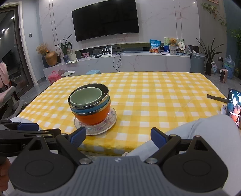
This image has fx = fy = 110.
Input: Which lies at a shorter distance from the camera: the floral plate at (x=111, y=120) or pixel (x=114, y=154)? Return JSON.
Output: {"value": "pixel (x=114, y=154)"}
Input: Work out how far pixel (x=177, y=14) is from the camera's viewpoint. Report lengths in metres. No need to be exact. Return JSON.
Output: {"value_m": 1.32}
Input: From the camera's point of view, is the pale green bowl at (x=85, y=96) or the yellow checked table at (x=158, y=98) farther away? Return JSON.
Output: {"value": "yellow checked table"}
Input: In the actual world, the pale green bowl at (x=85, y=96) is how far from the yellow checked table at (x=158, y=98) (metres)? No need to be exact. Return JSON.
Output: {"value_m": 0.30}
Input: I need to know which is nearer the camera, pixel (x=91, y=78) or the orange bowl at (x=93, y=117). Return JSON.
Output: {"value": "orange bowl at (x=93, y=117)"}
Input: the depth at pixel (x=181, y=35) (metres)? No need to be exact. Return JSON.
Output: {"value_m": 1.54}
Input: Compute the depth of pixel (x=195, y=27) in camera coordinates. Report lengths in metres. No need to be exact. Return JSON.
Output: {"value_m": 1.35}
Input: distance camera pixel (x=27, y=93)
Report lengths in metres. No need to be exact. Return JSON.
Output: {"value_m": 1.88}
